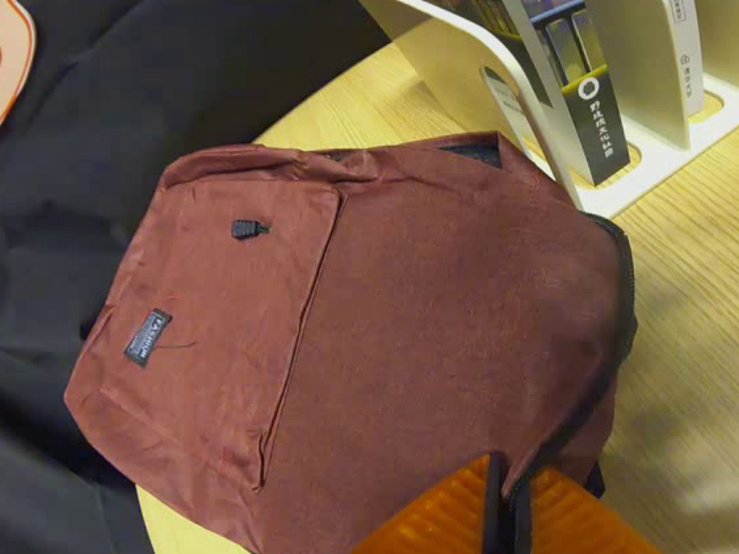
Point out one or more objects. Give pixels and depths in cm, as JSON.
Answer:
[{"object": "dark red bag", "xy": [369, 330], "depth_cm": 21.7}, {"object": "cream rack", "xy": [709, 26], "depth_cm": 16.2}]

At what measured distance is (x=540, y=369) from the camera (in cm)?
14.8

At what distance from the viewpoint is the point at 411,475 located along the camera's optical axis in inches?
6.61

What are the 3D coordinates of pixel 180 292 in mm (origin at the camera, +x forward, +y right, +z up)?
(313, -153, -11)

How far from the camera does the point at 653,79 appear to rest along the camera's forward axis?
0.163 meters

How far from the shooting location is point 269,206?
0.969 feet

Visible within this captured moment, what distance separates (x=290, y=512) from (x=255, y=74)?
56.8 cm

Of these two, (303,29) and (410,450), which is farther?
(303,29)

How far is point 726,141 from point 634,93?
0.070m

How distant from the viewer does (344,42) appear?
515 millimetres

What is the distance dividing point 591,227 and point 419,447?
134mm

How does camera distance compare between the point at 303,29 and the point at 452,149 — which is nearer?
the point at 452,149

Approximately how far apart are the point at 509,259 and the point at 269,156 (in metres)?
0.200

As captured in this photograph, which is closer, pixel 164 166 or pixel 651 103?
pixel 651 103

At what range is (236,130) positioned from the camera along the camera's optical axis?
0.581 metres

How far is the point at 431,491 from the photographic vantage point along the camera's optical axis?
0.368 ft

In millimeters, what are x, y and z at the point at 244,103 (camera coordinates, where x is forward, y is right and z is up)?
(546, -198, 278)

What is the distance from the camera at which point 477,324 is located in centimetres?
17.9
